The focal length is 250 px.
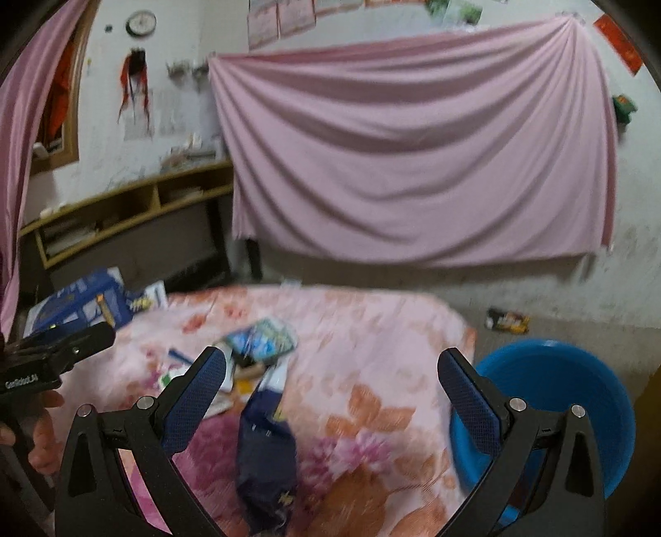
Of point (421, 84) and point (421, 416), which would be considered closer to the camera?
point (421, 416)

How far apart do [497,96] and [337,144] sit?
0.68 meters

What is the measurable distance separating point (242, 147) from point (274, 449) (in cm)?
118.7

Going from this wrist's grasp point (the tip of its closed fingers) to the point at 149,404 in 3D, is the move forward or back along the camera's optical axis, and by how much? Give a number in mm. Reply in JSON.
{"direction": "back", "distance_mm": 71}

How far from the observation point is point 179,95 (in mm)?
978

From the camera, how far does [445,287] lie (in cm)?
106.3

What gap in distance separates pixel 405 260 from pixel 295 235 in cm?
48.7

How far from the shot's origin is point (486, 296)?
3.254 feet

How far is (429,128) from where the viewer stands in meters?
0.76

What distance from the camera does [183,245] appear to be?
1.27 meters

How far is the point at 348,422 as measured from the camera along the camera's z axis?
0.17 meters

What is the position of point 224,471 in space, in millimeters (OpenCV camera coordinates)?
(-69, 131, 122)

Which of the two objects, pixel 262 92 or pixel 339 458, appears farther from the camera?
pixel 262 92

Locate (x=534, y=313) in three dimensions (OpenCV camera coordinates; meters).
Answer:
(0.988, 0.184, 0.904)

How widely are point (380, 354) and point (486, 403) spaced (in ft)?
0.56

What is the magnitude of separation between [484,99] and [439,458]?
1025mm

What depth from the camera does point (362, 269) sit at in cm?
119.8

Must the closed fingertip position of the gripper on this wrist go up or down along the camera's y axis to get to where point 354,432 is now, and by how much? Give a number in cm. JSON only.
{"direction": "down", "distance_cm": 7.6}

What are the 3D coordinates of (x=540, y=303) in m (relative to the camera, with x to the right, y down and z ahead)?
(0.994, 0.134, 0.875)

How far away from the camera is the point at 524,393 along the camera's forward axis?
260mm

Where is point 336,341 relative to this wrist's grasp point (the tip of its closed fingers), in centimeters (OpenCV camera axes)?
(0.9, 3.4, 13.3)

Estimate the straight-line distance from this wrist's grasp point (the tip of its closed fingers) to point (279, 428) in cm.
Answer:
8.1

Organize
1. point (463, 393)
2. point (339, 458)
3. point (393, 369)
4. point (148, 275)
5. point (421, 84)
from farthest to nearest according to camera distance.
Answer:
point (148, 275)
point (421, 84)
point (393, 369)
point (339, 458)
point (463, 393)

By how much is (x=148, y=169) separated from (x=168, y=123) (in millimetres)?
294

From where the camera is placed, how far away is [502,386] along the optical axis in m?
0.26

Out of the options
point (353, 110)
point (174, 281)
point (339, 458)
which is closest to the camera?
point (339, 458)
